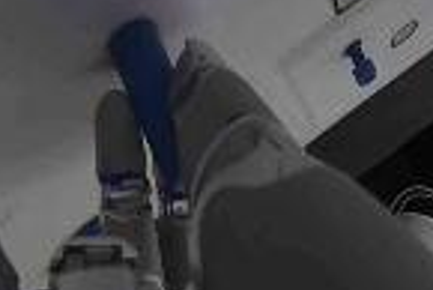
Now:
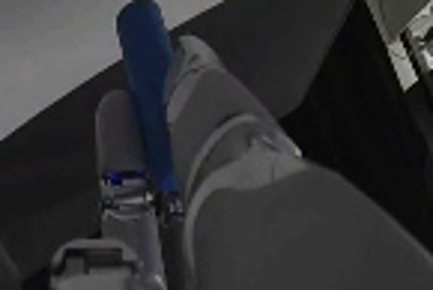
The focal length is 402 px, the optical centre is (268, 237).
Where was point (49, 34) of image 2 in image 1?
[335, 99]
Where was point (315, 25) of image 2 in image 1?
out of view
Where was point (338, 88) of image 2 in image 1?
out of view
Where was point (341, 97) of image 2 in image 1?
out of view
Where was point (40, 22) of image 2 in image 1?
[335, 95]
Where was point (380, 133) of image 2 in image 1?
out of view
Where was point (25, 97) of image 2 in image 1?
[310, 132]
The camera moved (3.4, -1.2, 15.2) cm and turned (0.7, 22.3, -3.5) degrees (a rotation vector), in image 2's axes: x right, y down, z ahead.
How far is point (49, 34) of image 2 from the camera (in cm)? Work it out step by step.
Same point in image 1: (335, 99)
Lens distortion: too large to triangulate
Estimated depth: about 15.1 cm
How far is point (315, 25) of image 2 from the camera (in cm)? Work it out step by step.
Same point in image 1: out of view, so can't triangulate
Estimated depth: about 34.5 cm
